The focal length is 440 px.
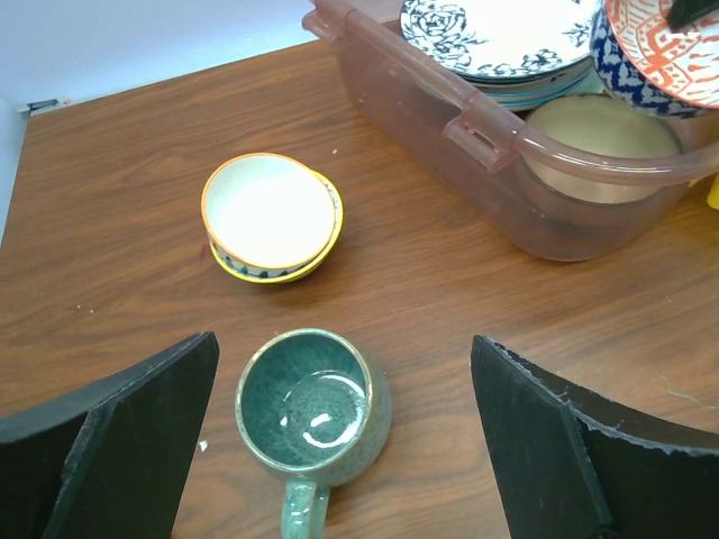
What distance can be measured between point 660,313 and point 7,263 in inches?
25.55

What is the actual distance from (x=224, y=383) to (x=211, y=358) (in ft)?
0.841

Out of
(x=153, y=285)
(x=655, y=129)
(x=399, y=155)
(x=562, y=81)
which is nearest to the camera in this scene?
(x=655, y=129)

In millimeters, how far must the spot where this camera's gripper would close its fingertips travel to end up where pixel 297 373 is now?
204

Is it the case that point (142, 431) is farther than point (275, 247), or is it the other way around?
point (275, 247)

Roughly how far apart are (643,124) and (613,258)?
12.0 cm

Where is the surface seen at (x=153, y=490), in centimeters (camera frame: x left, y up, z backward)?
(5.1, -5.1, -10.3)

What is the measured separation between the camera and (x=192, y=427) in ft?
0.416

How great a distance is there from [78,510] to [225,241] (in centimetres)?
28.4

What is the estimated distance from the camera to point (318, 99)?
1.744 feet

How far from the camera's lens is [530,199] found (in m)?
0.322

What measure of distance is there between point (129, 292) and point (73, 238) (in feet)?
0.366

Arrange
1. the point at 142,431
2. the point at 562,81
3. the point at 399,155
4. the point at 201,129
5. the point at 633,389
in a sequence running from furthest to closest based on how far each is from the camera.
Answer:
the point at 201,129 → the point at 399,155 → the point at 562,81 → the point at 633,389 → the point at 142,431

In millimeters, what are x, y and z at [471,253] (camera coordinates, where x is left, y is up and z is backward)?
(-98, 19, -410)

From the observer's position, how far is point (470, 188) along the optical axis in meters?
0.394

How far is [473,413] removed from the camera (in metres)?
0.344

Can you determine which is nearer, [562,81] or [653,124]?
[653,124]

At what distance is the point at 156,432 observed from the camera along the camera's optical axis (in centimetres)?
10.4

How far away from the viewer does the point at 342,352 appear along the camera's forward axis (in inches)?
12.05

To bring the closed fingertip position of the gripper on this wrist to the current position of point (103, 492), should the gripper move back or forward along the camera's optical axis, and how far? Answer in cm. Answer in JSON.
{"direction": "back", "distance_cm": 6.5}

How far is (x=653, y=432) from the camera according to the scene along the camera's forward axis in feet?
0.229

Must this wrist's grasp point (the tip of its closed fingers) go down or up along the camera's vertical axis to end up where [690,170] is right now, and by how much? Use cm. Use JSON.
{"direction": "up", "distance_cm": 8.2}

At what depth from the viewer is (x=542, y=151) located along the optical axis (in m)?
0.255

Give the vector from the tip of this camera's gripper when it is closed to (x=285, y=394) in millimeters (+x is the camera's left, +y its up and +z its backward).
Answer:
(56, -71, -196)

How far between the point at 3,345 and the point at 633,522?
0.538 meters

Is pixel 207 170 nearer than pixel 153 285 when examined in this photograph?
No

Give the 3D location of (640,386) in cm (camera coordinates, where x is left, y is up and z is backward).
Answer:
(-21.3, -8.8, -33.7)
